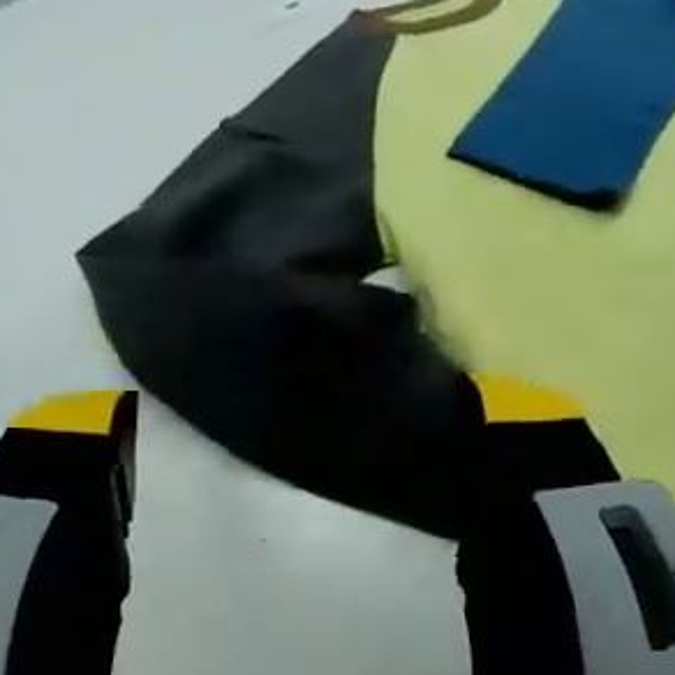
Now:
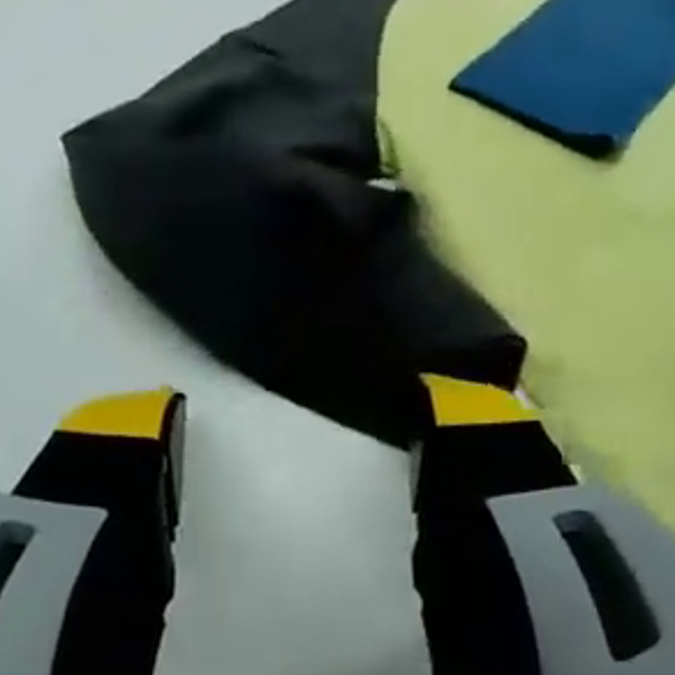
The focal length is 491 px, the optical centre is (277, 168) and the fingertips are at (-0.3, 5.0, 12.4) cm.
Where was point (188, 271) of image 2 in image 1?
[212, 388]
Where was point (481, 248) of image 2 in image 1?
[491, 333]
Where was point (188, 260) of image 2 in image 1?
[210, 378]
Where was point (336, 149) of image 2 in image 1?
[335, 248]
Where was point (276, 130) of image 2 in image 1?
[276, 232]
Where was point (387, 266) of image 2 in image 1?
[395, 368]
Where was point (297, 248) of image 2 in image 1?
[308, 360]
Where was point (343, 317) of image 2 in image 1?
[360, 419]
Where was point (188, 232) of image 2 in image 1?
[206, 352]
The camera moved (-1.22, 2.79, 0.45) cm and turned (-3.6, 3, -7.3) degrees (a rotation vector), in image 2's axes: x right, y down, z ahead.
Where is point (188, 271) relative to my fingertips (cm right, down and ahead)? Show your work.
Same point in image 1: (212, 388)
Lens distortion: too large to triangulate
Depth by eye ≈ 15.1 cm
Right of the camera = (x - centre x) * depth / focal length = (188 - 277) * 15.1 / 491 = -2.7 cm
Down from the camera = (y - centre y) * depth / focal length = (271 - 168) * 15.1 / 491 = 3.2 cm
From the fingertips = (right, down, depth) - fingertips = (-2.7, 3.2, 15.1) - (-0.3, 5.0, 12.4) = (-2.4, -1.8, 2.7) cm
If I closed now, would that point be between the fingertips? no
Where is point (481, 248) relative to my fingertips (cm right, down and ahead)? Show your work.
Same point in image 1: (491, 333)
Lens distortion: too large to triangulate
Depth by eye ≈ 15.9 cm
Right of the camera ≈ 7.1 cm
Down from the camera ≈ 2.8 cm
From the fingertips = (right, down, depth) - fingertips = (7.1, 2.8, 15.9) - (-0.3, 5.0, 12.4) = (7.4, -2.2, 3.5) cm
If I closed now, would that point be between the fingertips? no
